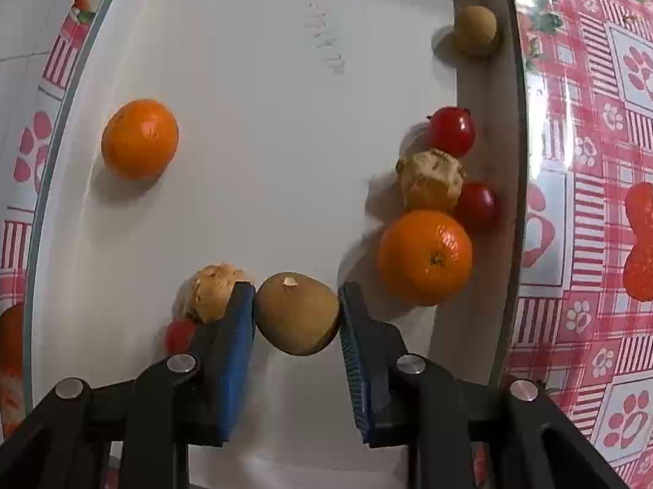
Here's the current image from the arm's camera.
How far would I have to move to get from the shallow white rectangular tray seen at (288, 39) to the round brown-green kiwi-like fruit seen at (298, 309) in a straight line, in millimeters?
Roughly 138 mm.

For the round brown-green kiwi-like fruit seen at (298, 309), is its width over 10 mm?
Yes.

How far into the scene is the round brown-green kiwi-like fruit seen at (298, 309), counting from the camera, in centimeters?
Roughly 10.4 cm.

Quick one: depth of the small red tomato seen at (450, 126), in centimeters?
Roughly 15.2 cm.

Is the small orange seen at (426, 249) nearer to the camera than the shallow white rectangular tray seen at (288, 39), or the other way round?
The small orange.

